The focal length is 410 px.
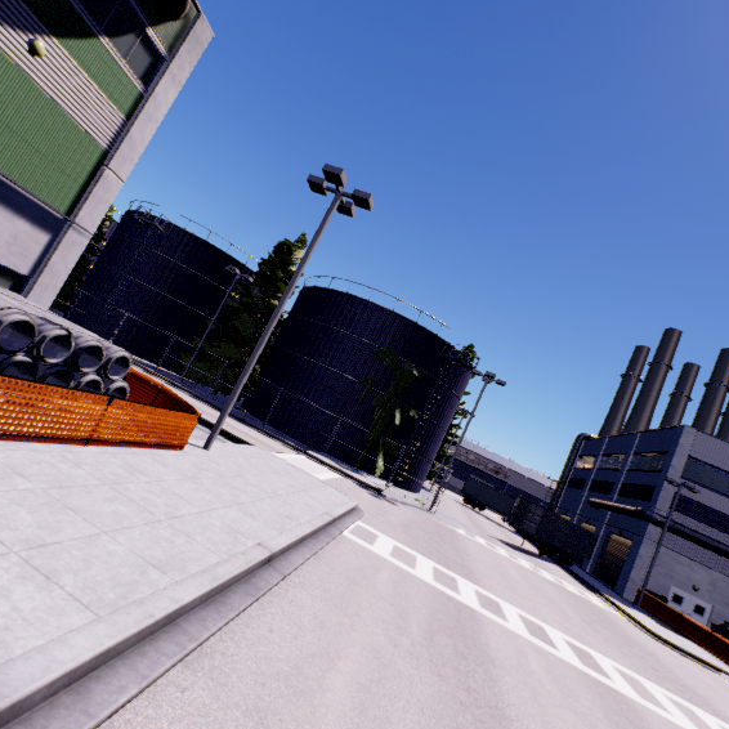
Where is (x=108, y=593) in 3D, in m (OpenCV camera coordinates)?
(-2.72, 2.43, 4.28)

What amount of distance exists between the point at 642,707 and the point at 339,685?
9.35 meters

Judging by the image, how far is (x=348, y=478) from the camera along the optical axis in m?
24.5

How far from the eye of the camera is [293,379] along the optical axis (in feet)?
108

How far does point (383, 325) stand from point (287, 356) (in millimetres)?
8377

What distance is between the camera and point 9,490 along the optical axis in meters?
5.26

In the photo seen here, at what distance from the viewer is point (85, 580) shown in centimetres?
430

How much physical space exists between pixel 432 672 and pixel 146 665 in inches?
184

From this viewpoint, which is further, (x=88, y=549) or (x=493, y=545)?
(x=493, y=545)

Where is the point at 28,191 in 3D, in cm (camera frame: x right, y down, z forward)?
(-1115, -575, 1338)

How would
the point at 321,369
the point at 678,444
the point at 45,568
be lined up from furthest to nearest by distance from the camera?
the point at 678,444, the point at 321,369, the point at 45,568

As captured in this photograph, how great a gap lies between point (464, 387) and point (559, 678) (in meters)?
29.2

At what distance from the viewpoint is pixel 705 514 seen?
34015 mm

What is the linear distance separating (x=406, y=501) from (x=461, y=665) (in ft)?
64.3

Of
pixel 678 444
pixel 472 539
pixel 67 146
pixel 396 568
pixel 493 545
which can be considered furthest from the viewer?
pixel 678 444

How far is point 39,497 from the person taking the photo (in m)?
5.43

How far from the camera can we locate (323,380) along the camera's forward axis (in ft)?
104

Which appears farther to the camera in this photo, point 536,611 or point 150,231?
point 150,231

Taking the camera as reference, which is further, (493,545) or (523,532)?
(523,532)

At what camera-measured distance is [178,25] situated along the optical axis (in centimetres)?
1610

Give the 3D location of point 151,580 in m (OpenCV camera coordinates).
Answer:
(-2.57, 2.59, 4.87)

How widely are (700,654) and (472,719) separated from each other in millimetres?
24015

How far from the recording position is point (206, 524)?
286 inches
